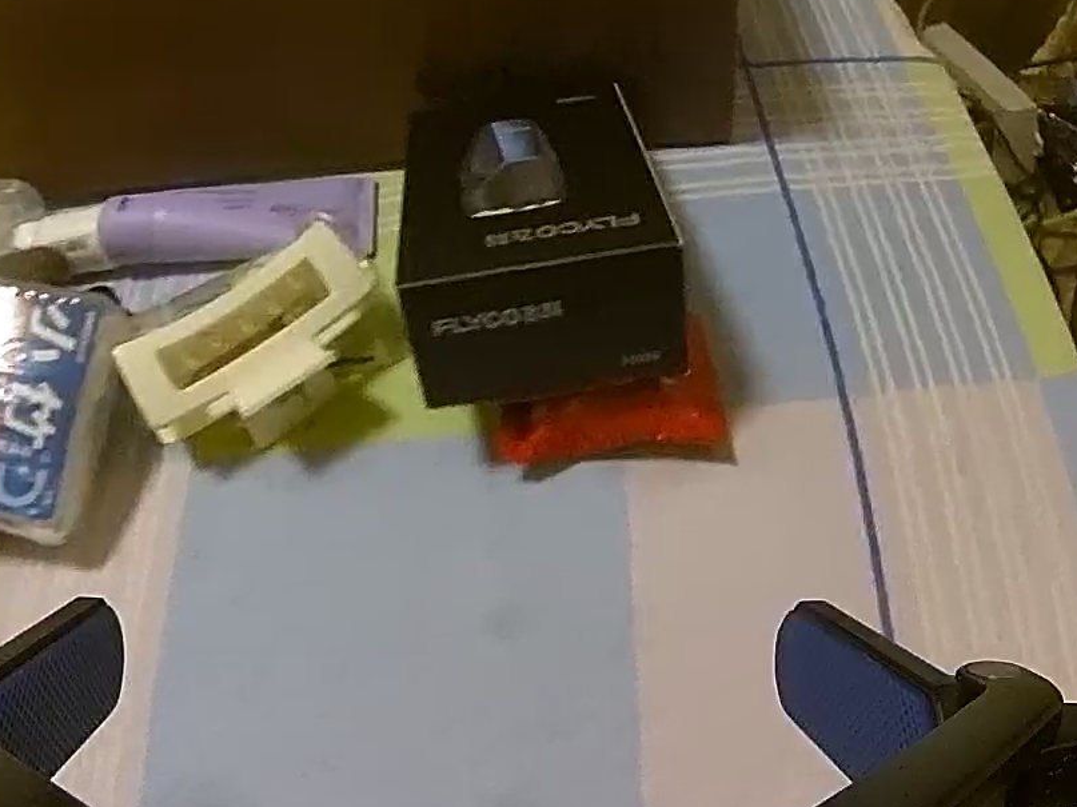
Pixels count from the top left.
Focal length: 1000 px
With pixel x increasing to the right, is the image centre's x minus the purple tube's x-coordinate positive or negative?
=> positive
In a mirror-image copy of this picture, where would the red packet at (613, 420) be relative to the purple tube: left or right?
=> left
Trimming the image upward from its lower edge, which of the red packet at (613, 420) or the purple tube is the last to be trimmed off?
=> the purple tube
